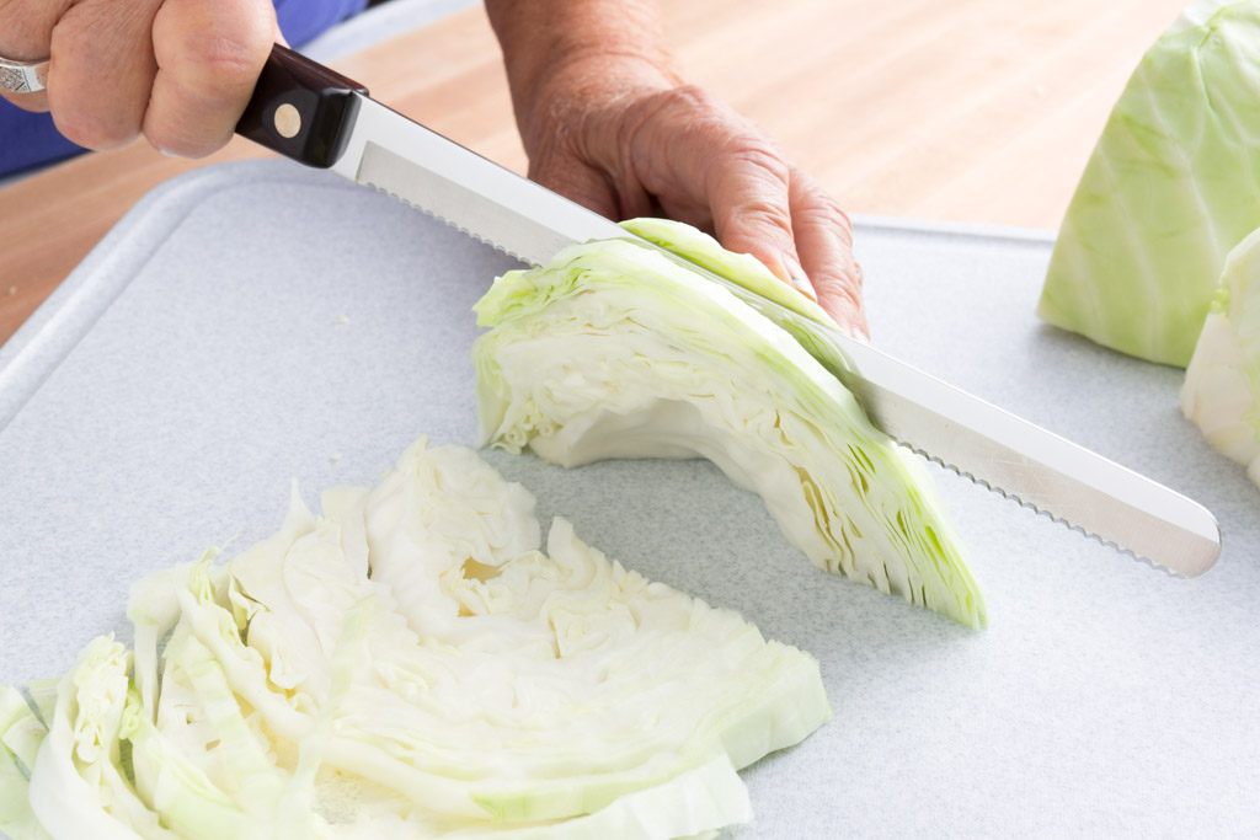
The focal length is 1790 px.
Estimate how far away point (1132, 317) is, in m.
0.510
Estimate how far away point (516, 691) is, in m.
0.420
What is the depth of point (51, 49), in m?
0.480
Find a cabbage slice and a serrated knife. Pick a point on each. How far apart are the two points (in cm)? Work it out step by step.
Cabbage slice: at (713, 406), depth ≈ 44.7 cm
Serrated knife: at (880, 385), depth ≈ 42.3 cm
Gap in the image plane ≈ 3.9 cm
Depth gap = 44.7 - 42.3 = 2.4 cm
Total distance = sqrt(gap in the image plane^2 + depth gap^2) = sqrt(3.9^2 + 2.4^2) = 4.6 cm
